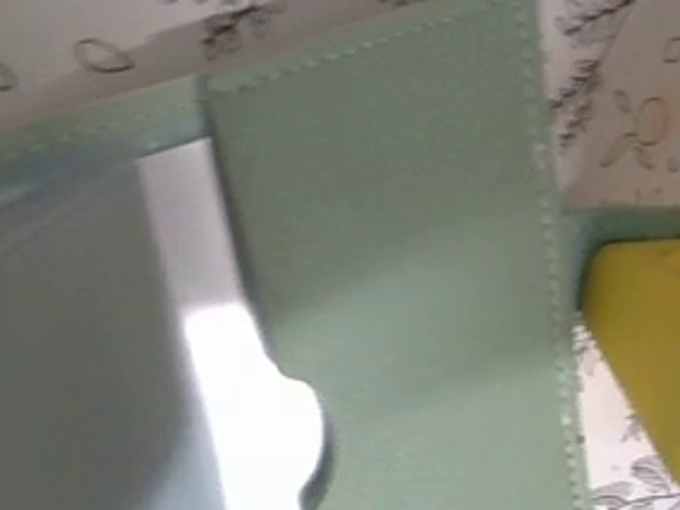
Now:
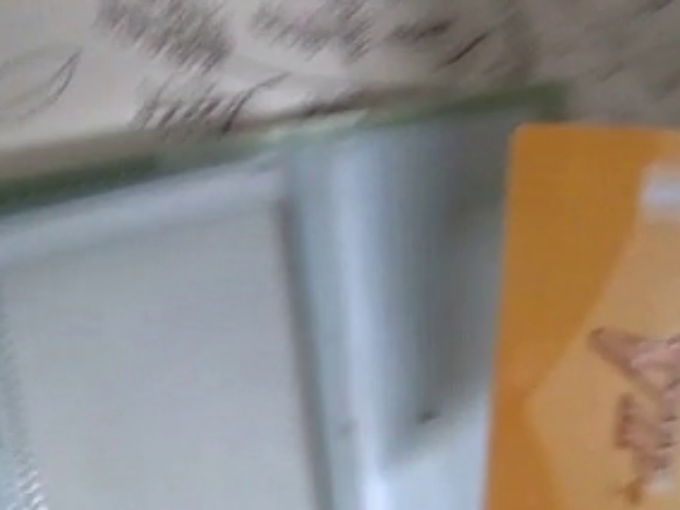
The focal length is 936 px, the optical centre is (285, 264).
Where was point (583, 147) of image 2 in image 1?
moved
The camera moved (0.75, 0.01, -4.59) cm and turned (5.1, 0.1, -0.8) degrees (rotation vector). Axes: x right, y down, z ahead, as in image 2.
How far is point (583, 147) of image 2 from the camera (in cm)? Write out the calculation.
In image 1: it moved, so can't triangulate
Depth by eye ≈ 15.6 cm
